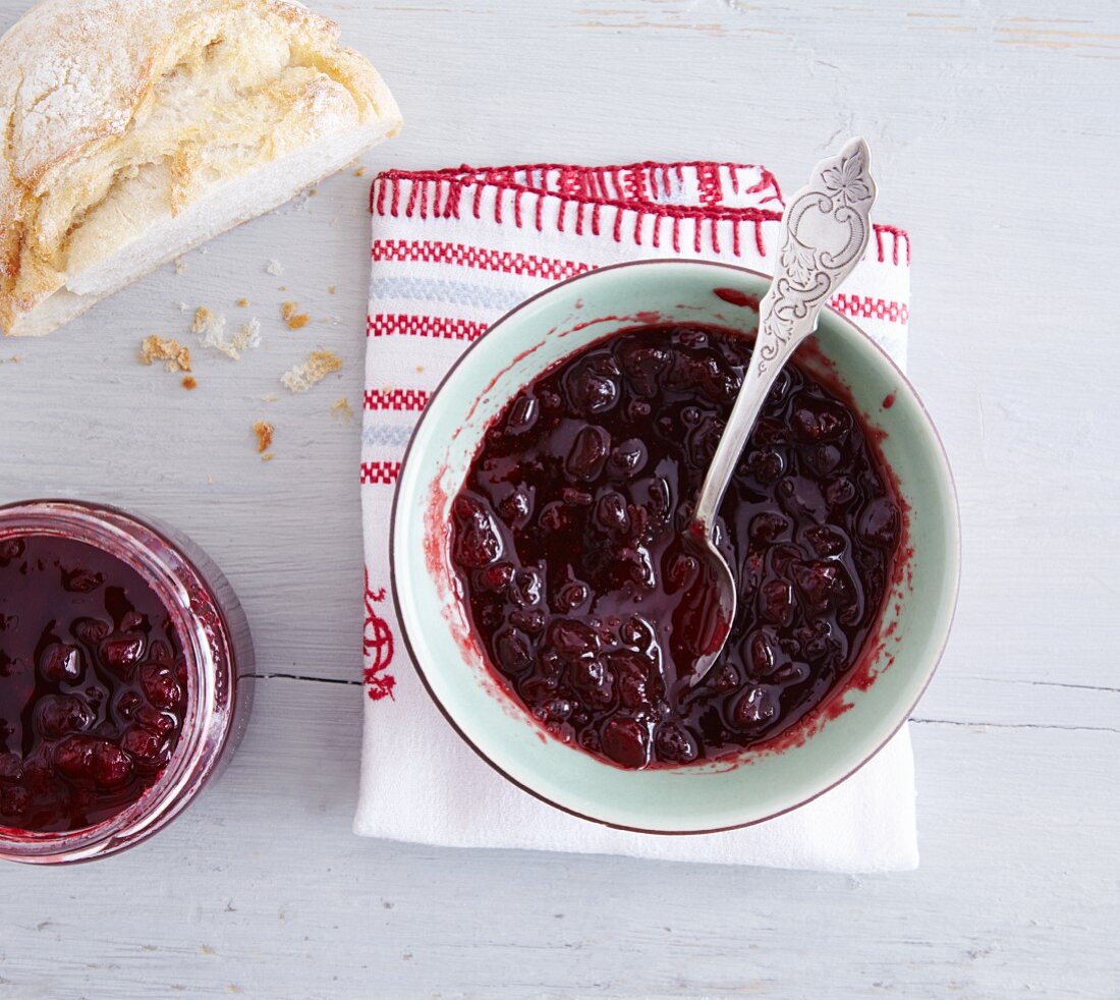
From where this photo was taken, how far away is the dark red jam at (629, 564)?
The dark red jam at (629, 564) sits about 16.0 inches away.

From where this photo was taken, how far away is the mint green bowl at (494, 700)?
The mint green bowl at (494, 700) sits about 16.2 inches away.

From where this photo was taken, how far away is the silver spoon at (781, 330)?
The silver spoon at (781, 330) sits about 15.3 inches away.

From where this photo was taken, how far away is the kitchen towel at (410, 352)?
The kitchen towel at (410, 352) sits about 18.1 inches away.

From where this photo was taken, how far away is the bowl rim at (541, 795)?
The bowl rim at (541, 795) sits about 15.7 inches away.

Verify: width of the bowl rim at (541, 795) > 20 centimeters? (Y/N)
N

